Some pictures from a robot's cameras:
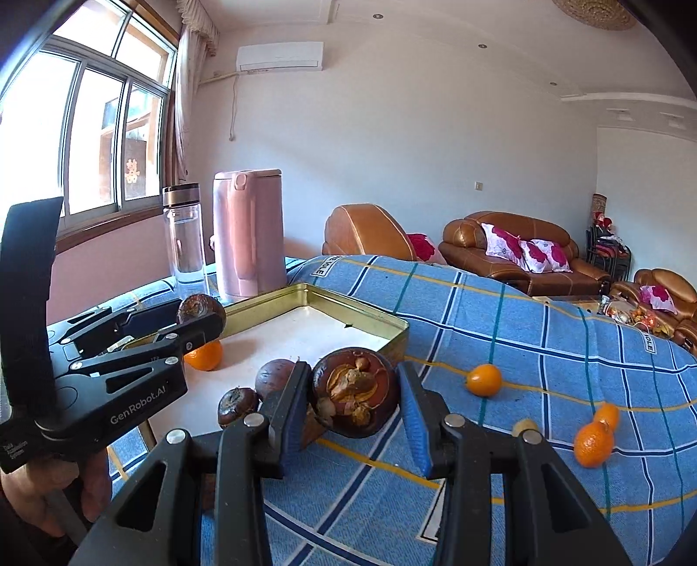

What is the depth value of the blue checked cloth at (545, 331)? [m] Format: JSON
{"result_m": 0.307}
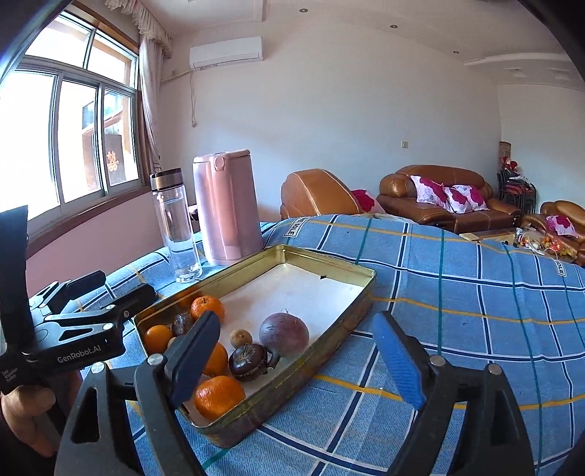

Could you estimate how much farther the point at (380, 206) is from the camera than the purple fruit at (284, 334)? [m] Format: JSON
{"result_m": 1.731}
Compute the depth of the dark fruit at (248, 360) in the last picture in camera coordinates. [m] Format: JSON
{"result_m": 0.194}
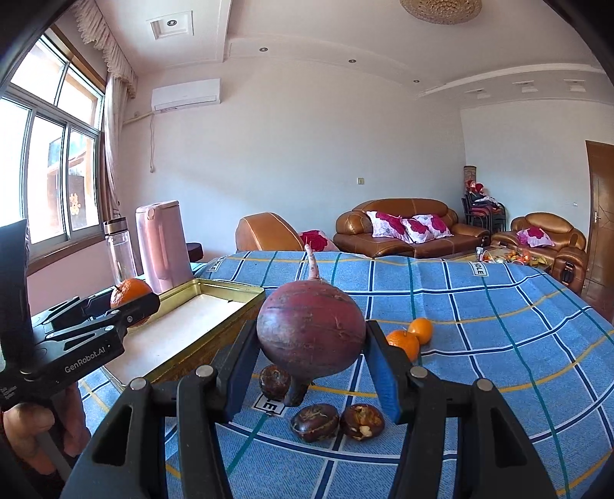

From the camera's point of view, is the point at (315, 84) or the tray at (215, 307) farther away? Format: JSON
{"result": "point at (315, 84)"}
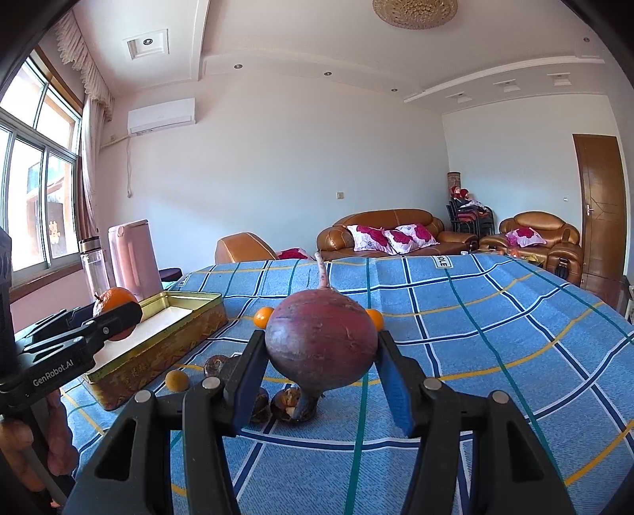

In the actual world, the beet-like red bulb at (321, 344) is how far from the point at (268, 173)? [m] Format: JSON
{"result_m": 2.812}
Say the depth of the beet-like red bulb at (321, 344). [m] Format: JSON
{"result_m": 0.093}
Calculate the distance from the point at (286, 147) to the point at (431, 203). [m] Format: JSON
{"result_m": 2.619}
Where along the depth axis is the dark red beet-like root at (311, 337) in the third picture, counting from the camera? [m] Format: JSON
{"result_m": 0.090}
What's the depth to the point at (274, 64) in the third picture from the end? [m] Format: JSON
{"result_m": 1.841}
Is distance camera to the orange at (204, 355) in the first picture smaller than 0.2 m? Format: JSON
{"result": false}
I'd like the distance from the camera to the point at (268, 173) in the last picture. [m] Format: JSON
{"result_m": 2.585}
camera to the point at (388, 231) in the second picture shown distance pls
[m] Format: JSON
{"result_m": 0.415}
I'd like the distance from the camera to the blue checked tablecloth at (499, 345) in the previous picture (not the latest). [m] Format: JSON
{"result_m": 0.238}
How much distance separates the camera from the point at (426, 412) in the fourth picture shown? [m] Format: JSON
{"result_m": 0.060}
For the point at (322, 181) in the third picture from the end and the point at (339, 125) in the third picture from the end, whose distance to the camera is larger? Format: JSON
{"result": "point at (339, 125) in the third picture from the end"}
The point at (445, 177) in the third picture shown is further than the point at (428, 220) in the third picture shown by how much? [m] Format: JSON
{"result_m": 0.692}
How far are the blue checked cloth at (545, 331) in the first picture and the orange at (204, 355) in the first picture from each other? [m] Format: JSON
{"result_m": 0.439}
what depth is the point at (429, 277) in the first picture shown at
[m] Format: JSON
{"result_m": 0.425}
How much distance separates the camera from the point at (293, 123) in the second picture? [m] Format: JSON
{"result_m": 2.183}
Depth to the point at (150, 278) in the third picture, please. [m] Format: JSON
{"result_m": 0.490}
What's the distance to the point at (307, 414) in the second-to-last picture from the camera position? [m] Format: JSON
{"result_m": 0.175}
